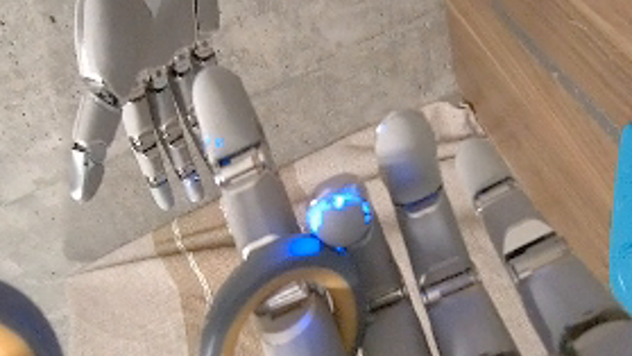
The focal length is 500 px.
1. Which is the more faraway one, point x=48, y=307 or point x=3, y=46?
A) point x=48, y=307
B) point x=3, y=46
A
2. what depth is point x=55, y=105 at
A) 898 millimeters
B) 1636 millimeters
A
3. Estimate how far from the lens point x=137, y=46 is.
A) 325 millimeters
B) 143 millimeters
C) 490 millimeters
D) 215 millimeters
A
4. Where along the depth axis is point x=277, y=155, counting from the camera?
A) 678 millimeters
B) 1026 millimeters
B
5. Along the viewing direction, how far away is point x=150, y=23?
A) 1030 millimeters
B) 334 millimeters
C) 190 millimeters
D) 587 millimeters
B
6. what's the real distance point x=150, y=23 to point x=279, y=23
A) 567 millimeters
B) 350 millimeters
A
